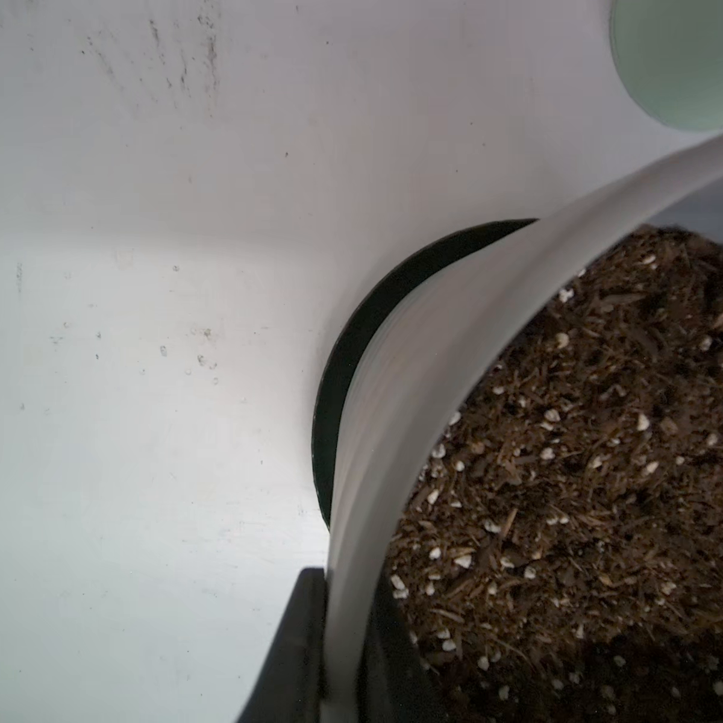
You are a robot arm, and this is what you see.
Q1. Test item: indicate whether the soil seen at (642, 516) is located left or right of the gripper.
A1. Measured against the claw, the soil seen at (642, 516) lies right.

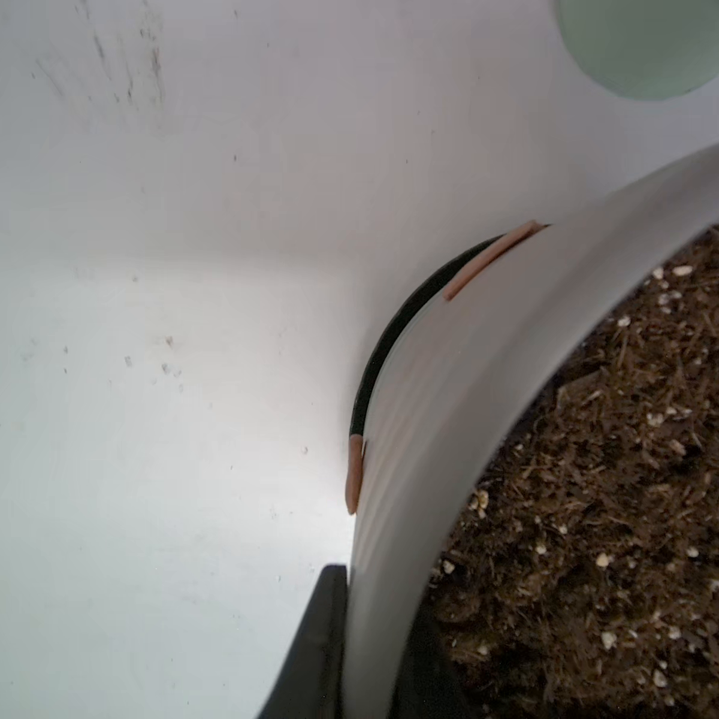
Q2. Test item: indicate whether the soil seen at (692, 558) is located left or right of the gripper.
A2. Measured against the claw, the soil seen at (692, 558) lies right.

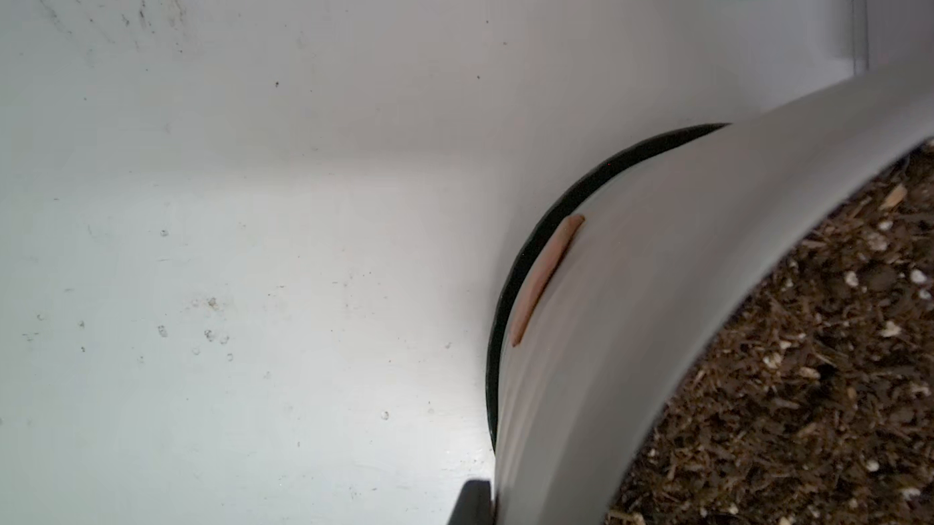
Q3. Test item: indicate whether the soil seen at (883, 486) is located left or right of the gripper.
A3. Measured against the claw, the soil seen at (883, 486) lies right.

